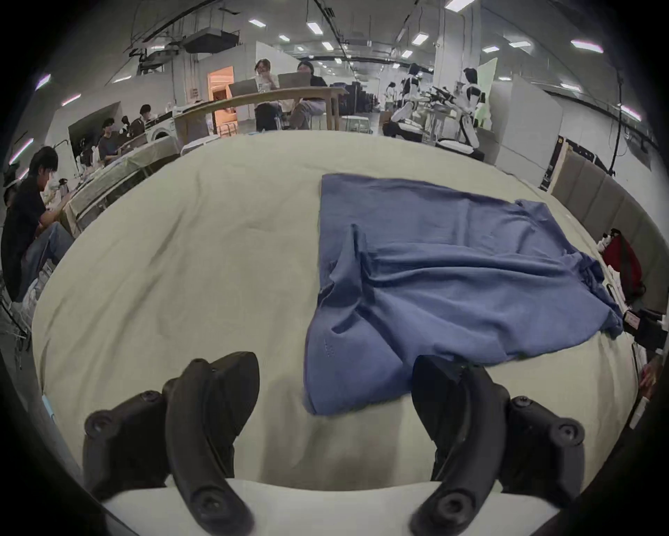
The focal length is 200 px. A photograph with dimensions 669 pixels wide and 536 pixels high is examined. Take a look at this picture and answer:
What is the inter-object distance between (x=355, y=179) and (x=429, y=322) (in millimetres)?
264

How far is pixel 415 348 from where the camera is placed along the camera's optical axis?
0.418 feet

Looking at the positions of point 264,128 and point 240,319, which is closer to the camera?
point 240,319

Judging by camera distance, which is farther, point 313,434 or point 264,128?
point 264,128

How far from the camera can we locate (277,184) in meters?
0.310

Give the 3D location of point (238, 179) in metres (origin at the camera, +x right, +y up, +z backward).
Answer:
(-0.186, 0.171, -0.331)

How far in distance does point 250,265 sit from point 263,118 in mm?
2517

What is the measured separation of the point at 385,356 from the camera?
4.88 inches

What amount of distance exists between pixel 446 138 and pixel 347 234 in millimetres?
3165

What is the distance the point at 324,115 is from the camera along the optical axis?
1948 millimetres

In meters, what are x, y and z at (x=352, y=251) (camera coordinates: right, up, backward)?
(0.016, 0.016, -0.185)

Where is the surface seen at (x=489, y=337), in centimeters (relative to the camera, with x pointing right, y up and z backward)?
(12.9, -5.8, -12.7)

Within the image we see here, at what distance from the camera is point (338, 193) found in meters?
0.284

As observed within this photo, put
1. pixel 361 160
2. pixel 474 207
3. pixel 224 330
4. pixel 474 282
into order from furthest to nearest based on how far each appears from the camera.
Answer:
pixel 361 160 > pixel 474 207 > pixel 474 282 > pixel 224 330

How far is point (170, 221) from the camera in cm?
23.8

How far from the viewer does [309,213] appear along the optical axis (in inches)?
9.56

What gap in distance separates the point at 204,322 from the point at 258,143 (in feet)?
2.261

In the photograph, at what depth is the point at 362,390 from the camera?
0.109 meters

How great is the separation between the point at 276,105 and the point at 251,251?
2.590m

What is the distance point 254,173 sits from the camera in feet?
1.162

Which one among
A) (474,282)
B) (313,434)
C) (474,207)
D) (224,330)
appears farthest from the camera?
(474,207)

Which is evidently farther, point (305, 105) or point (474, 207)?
point (305, 105)

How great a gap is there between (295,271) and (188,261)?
0.127 m
